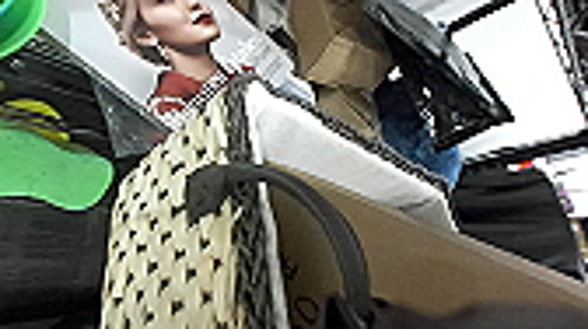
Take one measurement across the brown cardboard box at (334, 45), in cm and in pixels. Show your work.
Physical size: about 12.6 cm
Opposite edges: (299, 45), (383, 45)
Size in the image = 383 - 299 = 84 px
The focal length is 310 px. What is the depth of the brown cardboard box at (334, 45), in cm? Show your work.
Distance = focal length * physical size / size in the image = 310 * 12.6 / 84 = 46.5 cm
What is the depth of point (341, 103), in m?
0.530
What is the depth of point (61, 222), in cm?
78.9
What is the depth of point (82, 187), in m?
0.587
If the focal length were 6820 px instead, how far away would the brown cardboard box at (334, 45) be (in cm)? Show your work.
Distance = focal length * physical size / size in the image = 6820 * 12.6 / 84 = 1023.0 cm
